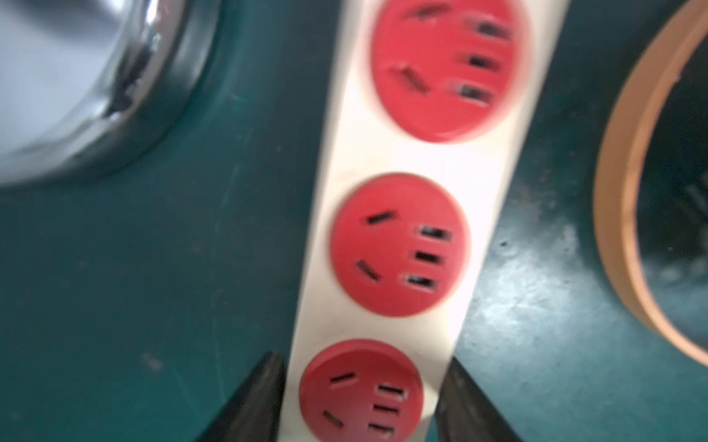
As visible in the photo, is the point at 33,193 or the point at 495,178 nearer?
the point at 495,178

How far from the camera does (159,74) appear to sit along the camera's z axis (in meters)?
0.080

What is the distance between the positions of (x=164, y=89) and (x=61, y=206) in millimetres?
61

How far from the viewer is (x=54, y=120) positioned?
78 mm

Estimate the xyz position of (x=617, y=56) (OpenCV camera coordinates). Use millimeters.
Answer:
(84, -49, 86)

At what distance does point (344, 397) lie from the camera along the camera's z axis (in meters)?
0.077

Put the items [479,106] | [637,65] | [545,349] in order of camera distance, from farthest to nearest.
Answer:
[545,349] → [637,65] → [479,106]

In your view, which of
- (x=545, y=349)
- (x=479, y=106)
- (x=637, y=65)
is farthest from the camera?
(x=545, y=349)

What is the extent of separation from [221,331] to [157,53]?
0.091 meters

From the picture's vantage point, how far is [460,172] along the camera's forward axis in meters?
0.064

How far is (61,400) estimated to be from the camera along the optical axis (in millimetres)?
123

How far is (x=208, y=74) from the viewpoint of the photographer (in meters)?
0.091

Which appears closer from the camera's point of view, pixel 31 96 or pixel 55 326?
pixel 31 96

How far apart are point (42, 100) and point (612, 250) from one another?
0.585 feet

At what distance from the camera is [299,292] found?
0.108 m

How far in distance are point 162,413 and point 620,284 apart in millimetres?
186

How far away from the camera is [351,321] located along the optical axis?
0.074 m

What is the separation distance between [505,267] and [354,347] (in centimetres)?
6.5

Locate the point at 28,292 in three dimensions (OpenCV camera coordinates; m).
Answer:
(-0.124, 0.025, 0.111)

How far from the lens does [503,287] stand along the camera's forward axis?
0.105m

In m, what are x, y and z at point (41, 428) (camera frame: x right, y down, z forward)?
(-0.133, 0.083, 0.126)

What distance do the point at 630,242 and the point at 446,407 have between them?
76 millimetres
